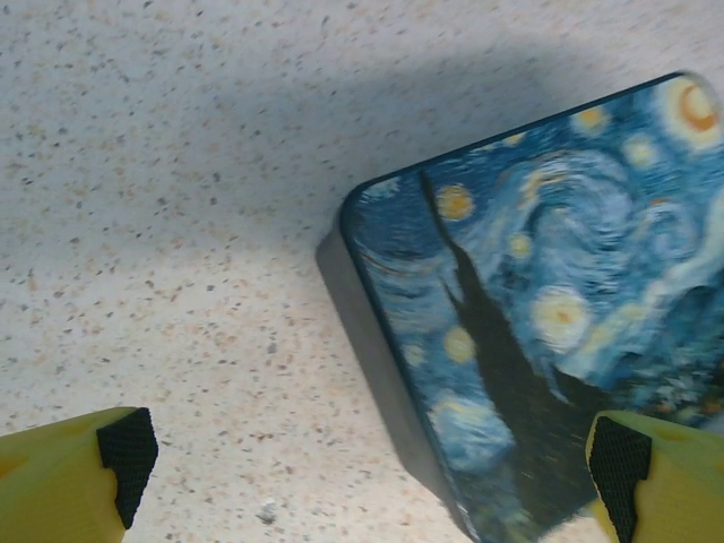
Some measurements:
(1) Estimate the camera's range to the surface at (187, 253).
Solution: 19.8 centimetres
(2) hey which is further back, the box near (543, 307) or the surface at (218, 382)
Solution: The surface at (218, 382)
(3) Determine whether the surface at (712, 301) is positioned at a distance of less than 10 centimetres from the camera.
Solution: No
